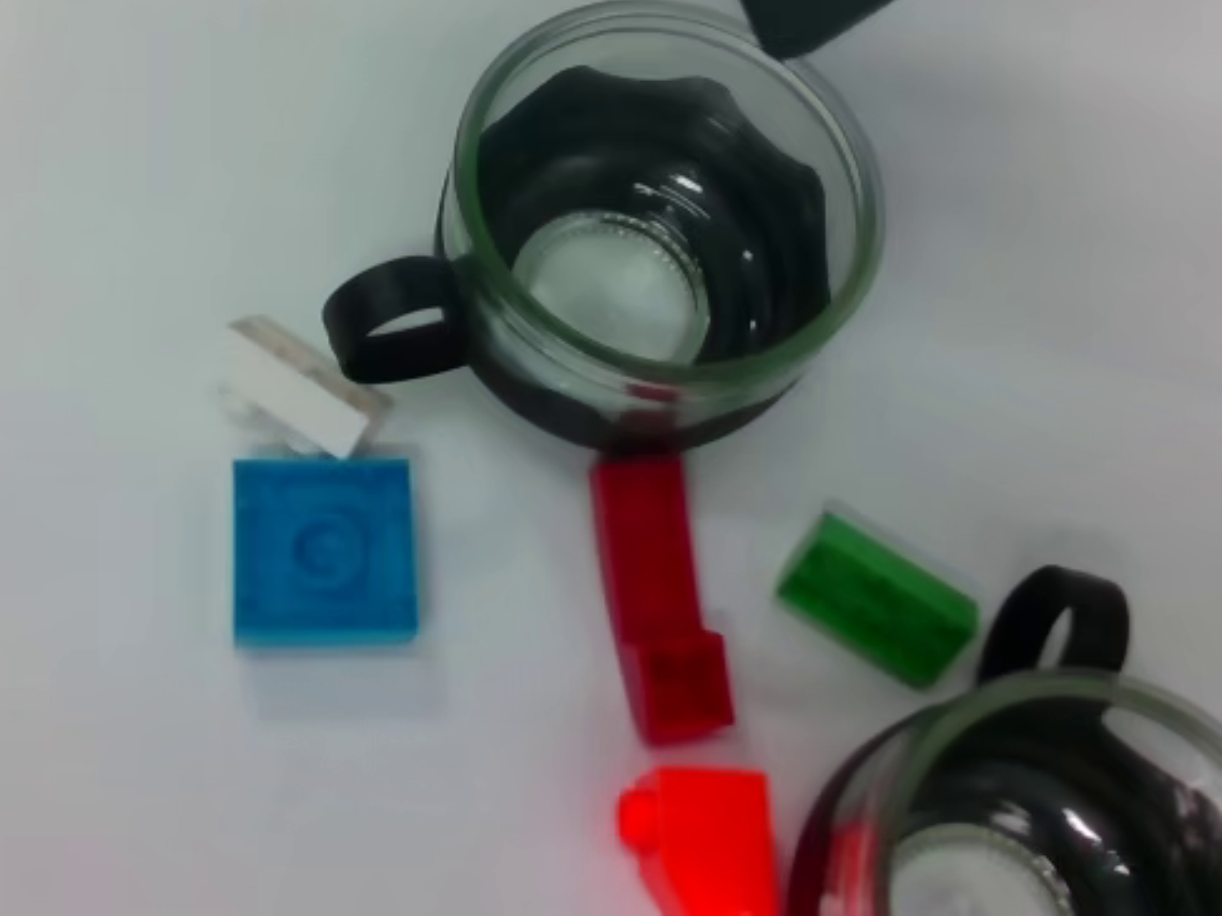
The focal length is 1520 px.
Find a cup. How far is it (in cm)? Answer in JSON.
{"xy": [661, 214], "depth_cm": 30.9}
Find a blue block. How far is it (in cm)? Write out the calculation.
Pixel: (322, 525)
Endpoints: (326, 460), (326, 646)
Span in pixels = 646 - 460 = 186 px
Actual span ~ 3.3 cm
Depth = focal length * actual span / span in pixels = 1520 * 3.3 / 186 = 27.0 cm
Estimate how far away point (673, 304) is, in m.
0.311
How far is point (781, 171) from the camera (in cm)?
28.8
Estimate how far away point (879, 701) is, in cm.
28.3
